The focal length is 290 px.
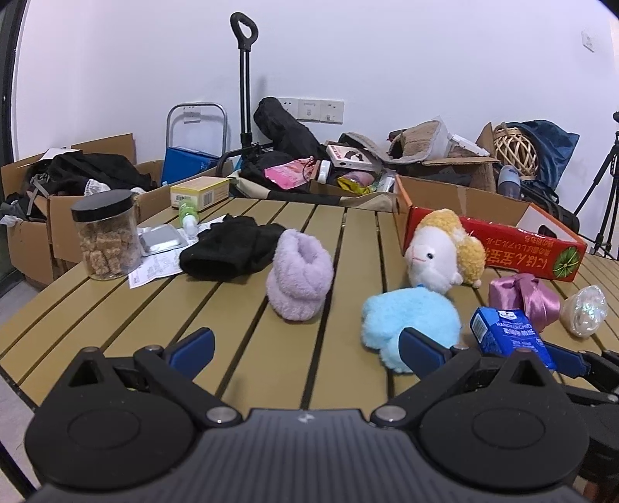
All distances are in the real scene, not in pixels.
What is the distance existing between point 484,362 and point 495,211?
584mm

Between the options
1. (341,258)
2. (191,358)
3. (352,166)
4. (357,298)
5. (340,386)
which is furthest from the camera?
(352,166)

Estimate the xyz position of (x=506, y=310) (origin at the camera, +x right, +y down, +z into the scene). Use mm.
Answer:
(172, 44, 205)

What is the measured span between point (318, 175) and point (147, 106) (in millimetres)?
1017

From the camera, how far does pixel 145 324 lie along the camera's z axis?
0.236 meters

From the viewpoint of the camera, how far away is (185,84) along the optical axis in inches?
39.63

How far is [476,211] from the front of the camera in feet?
1.773

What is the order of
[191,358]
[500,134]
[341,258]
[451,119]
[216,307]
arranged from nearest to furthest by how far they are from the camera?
[191,358]
[216,307]
[341,258]
[500,134]
[451,119]

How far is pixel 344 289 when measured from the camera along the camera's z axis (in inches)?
12.21

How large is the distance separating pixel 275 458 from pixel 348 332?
20.8 cm

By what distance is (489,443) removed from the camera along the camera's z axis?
42mm

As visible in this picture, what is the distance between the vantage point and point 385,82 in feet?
2.991

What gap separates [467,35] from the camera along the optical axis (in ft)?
2.433

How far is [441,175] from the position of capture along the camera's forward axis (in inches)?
23.12

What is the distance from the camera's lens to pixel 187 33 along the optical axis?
89.3cm

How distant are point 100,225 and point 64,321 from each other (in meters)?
0.118

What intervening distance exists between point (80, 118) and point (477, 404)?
1.894 meters

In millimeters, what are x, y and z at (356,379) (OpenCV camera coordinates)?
(36, 89, 200)

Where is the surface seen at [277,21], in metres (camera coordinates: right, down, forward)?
(-0.121, -0.938, 0.853)

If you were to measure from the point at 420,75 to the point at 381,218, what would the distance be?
76.0 cm

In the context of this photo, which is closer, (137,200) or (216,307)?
(216,307)

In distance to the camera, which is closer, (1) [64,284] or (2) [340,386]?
(2) [340,386]

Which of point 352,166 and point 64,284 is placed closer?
point 64,284
